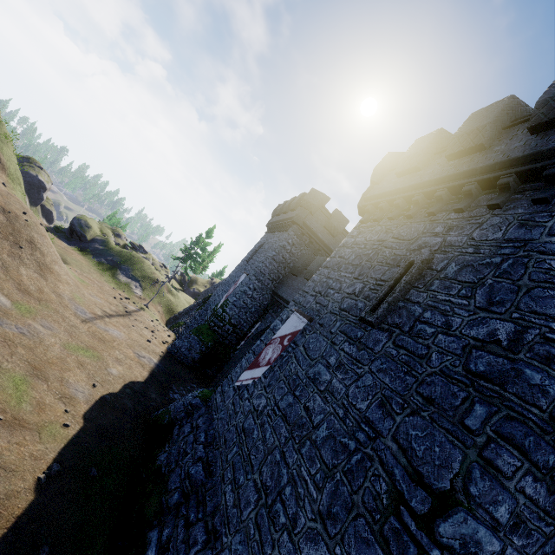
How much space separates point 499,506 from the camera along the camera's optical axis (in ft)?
12.4

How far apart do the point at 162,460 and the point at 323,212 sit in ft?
63.9

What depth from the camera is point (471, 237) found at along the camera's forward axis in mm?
7008

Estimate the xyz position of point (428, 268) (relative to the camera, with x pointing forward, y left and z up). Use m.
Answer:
(7.41, -4.04, 0.24)

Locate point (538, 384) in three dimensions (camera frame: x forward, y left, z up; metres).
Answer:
(4.06, -3.82, -1.57)

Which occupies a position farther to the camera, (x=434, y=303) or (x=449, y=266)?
(x=449, y=266)

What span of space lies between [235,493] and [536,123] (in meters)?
12.0

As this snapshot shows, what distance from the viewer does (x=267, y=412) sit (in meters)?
8.46

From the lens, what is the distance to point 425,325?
622 centimetres

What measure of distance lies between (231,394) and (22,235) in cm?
1554

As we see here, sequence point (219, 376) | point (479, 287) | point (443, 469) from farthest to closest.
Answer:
point (219, 376)
point (479, 287)
point (443, 469)

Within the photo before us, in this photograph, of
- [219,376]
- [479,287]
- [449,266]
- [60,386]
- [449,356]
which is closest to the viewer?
[449,356]

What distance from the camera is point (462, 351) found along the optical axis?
17.0 ft

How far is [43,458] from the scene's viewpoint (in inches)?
315

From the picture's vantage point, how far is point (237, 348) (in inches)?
856

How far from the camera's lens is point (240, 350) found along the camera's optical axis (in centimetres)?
2058

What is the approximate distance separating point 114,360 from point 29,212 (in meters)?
11.8

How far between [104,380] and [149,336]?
831 cm

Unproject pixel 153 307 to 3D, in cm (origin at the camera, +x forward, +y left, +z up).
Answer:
(2894, 1289, -312)

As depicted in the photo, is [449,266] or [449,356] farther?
[449,266]

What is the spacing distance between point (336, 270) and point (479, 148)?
6048 mm

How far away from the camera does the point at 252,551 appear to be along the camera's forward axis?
18.5 feet

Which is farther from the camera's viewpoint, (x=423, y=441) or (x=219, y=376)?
(x=219, y=376)
